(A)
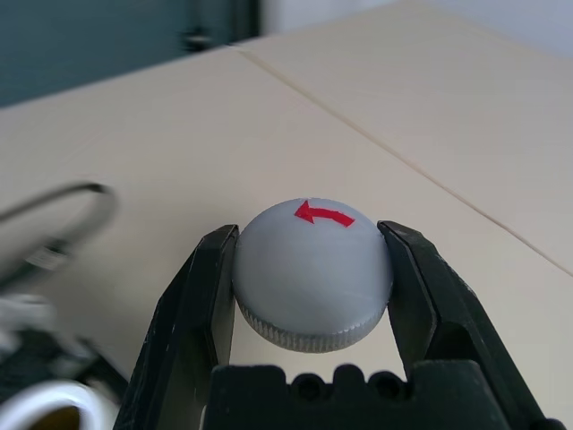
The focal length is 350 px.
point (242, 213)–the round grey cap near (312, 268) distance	0.330 m
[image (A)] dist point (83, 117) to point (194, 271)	0.575 m
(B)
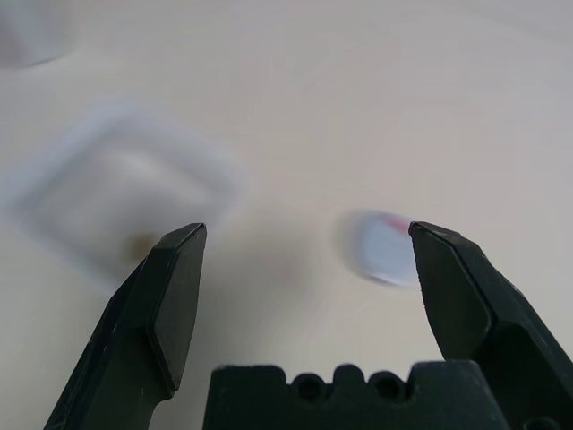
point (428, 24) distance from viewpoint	0.361 m
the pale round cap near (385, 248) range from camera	0.224 m
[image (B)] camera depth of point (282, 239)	0.226 m
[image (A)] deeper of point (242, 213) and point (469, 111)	Point (469, 111)
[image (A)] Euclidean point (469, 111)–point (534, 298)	0.370 m
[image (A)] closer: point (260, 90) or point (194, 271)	Point (194, 271)
